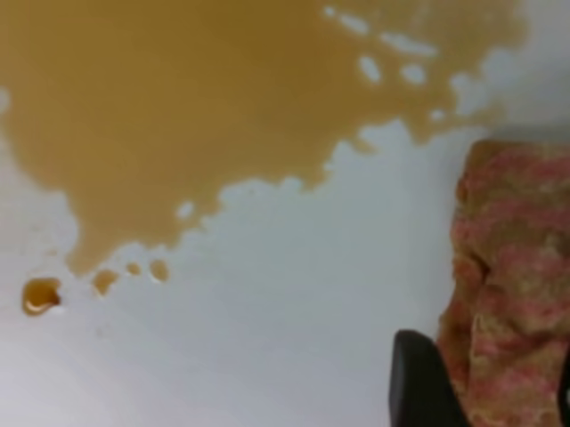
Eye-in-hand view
What depth would a depth sensor at the camera report for point (177,358)?
Answer:
24.1 centimeters
Find the distance between point (228,34) and the camera.
Answer:
21.6 centimeters
Camera-to-point (223,38) range?
Answer:
21.6 centimeters
Point (433,281) — depth?
Answer:
21.9 centimeters
From point (433,281), how far is point (177,358)?
Answer:
11.5 centimeters
Report the depth value at point (183,43).
Answer:
21.8 centimeters
Give the depth of point (541,69) relative to the camera.
Answer:
20.3 centimeters
Calculate the distance from point (183,43) to point (295,105).
Answer:
5.1 centimeters
